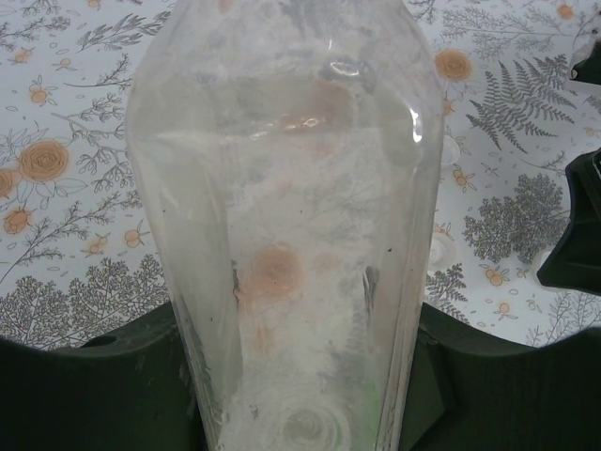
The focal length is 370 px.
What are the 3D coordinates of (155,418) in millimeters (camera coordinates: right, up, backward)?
(-27, -36, -69)

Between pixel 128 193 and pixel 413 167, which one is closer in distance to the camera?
pixel 128 193

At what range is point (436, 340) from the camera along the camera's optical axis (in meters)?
0.073

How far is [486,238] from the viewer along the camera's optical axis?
1.100 ft

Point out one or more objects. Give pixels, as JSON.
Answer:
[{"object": "clear bottle", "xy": [283, 208]}]

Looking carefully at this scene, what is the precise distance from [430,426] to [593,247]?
25.7 centimetres

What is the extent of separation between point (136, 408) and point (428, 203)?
32.1 cm

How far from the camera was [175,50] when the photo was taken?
338 mm

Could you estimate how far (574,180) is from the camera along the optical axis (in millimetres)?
231

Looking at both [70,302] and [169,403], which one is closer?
[169,403]

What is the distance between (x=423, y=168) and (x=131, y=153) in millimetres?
268

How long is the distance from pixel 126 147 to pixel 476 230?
0.325 meters

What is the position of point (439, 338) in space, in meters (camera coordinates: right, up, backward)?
(0.029, -0.023, -0.075)

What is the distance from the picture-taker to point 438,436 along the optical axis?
0.071 meters

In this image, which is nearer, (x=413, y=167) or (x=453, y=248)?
(x=453, y=248)

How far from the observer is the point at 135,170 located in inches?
12.44

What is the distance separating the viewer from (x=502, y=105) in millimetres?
381

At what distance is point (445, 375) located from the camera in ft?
0.200
